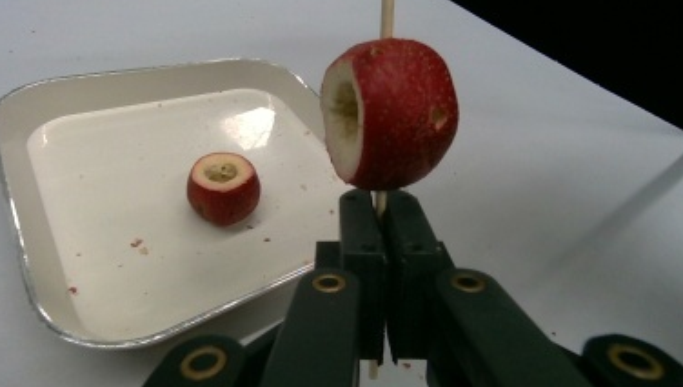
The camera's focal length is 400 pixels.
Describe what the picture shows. A dark gripper holds a thin wooden stick with a cored, red-skinned fruit on it, while another similar hollowed piece sits in a white tray on a pale surface.
What is the distance between the camera and point column 158, row 22? 290 mm
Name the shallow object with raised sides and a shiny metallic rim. A tray
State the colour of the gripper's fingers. The gripper's fingers are a very dark, blackish green.
how much behind point column 373, row 173 is point column 289, row 104 166 mm
Point column 418, row 124 closer than the white tray at column 59, row 97? True or false? true
